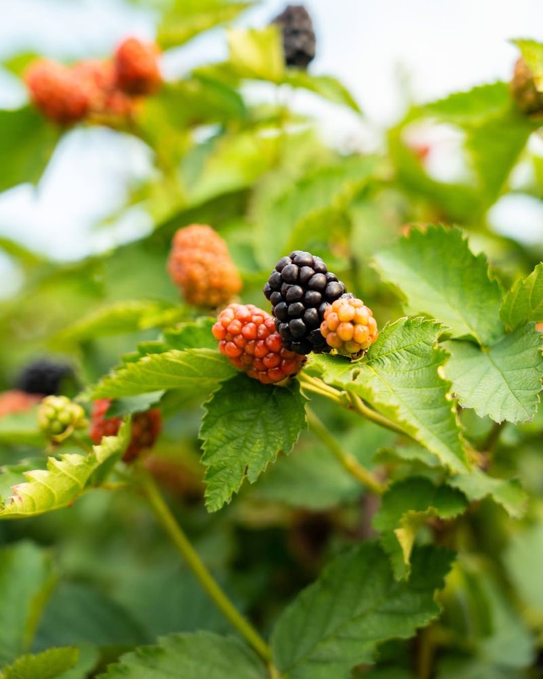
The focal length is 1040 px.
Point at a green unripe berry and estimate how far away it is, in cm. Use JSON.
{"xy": [60, 417], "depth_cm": 26.8}
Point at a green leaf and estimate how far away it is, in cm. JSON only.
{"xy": [405, 385], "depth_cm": 22.3}
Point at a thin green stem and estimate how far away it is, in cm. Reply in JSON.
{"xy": [200, 567], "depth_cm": 28.9}
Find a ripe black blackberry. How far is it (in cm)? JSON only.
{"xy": [301, 300], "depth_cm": 23.1}
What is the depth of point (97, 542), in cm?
45.3
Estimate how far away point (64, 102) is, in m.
0.363
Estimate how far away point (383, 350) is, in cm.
23.2
